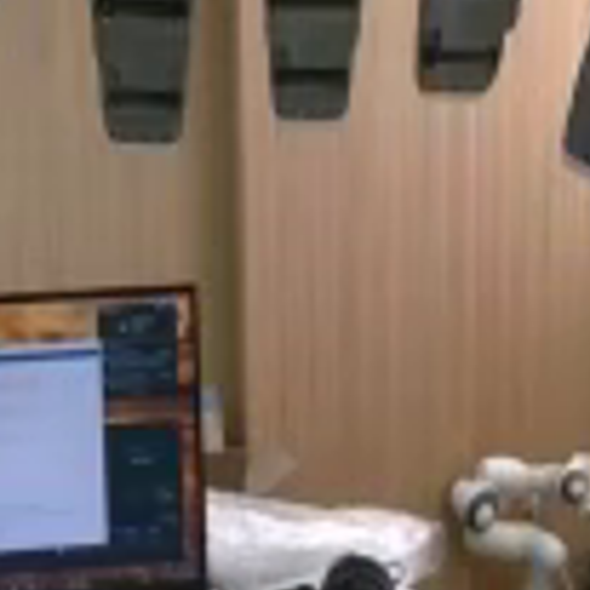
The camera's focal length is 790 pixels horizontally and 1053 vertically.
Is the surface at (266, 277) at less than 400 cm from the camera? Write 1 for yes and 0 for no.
1
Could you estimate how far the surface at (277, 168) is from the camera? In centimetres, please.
Somewhere near 254.5 cm.
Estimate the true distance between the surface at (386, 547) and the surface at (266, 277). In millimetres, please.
1389 mm
